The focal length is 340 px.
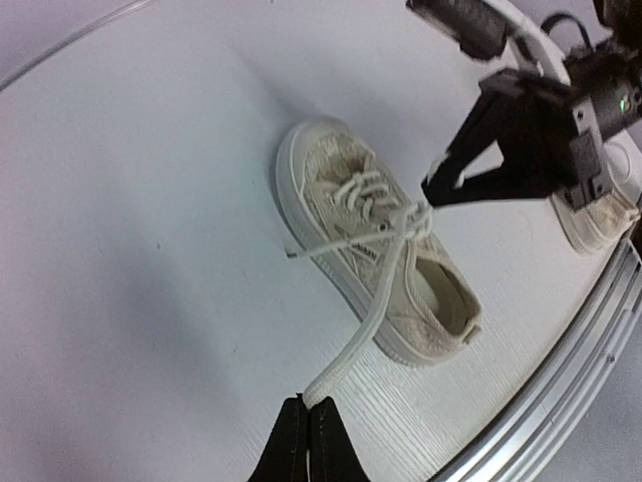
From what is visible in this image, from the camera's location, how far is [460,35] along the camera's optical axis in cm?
14.4

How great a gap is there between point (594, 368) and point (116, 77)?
0.687 m

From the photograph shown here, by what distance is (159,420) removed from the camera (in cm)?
25.1

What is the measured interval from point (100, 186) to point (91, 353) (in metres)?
0.169

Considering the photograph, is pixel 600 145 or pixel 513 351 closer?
pixel 600 145

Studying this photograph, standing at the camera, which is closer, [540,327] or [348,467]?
[348,467]

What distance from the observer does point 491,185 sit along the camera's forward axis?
192 mm

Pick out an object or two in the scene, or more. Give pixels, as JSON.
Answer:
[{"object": "white lace", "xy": [361, 336]}]

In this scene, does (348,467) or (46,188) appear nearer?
(348,467)

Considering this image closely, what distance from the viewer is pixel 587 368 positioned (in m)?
0.291

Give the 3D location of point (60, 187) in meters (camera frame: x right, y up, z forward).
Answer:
(-0.275, 0.052, 0.301)

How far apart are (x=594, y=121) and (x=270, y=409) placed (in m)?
0.306

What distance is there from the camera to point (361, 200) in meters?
0.269

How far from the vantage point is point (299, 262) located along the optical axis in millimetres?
307

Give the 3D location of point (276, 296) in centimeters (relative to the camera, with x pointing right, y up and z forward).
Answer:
(-3.2, -5.4, 29.6)

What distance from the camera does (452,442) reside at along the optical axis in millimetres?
270

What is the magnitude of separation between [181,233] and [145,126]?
136 millimetres

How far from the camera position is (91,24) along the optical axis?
38.5 cm
